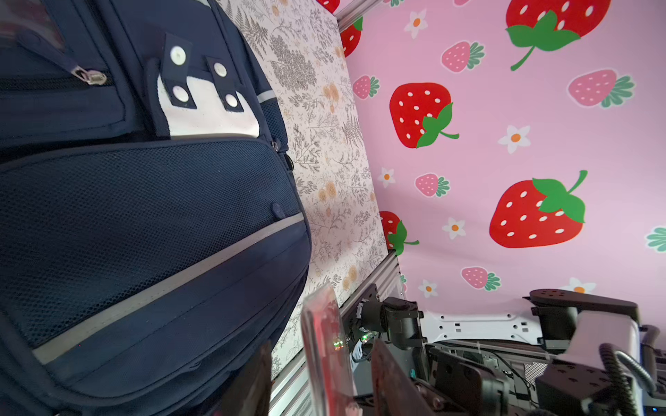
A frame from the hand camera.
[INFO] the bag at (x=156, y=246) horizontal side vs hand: left
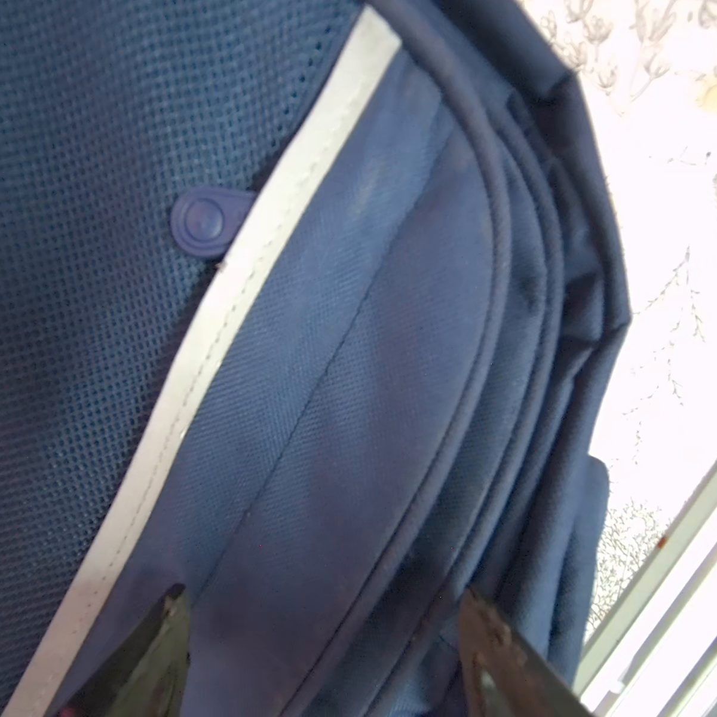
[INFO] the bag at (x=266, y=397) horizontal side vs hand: left
